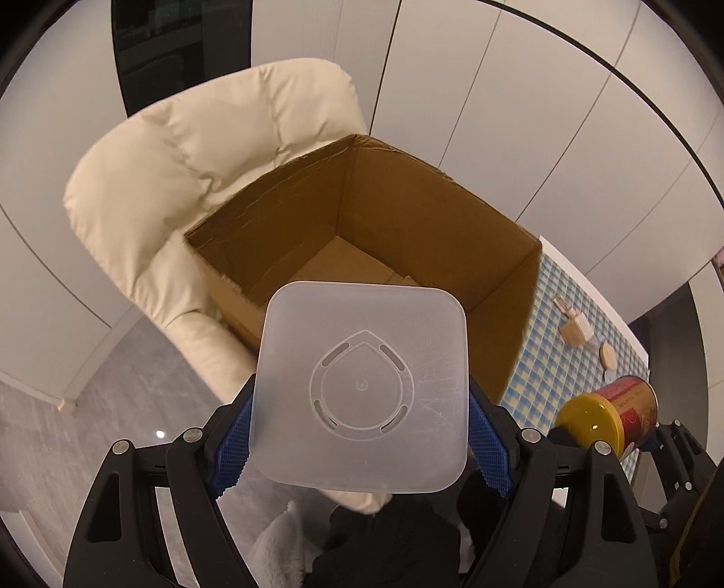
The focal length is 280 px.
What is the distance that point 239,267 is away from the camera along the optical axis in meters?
0.32

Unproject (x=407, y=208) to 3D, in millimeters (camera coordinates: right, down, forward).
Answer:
(68, -143, 384)

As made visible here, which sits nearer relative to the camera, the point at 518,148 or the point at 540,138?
the point at 540,138

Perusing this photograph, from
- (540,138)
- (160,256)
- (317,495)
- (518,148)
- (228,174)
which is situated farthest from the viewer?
(518,148)

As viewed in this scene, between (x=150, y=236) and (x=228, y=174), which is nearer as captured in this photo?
(x=150, y=236)

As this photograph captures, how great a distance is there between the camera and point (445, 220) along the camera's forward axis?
0.36 m

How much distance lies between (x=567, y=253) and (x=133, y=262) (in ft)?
5.08

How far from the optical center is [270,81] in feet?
1.04

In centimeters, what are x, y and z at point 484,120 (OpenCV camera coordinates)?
(53.7, -80.0, 91.7)

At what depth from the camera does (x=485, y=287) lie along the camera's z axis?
0.40 meters

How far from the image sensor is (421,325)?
3.89 inches

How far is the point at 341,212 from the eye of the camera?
46.3 cm

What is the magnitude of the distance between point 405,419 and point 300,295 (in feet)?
0.19

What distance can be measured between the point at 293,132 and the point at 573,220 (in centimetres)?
122.9

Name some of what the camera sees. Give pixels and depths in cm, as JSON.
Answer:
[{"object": "open cardboard box", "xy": [407, 213], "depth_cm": 39.0}, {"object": "frosted square plastic container", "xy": [362, 385], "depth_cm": 9.0}, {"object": "cream armchair", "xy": [204, 149], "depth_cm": 29.2}]

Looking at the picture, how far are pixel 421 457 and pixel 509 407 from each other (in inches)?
14.70

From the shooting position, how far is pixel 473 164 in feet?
3.65

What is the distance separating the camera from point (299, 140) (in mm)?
404
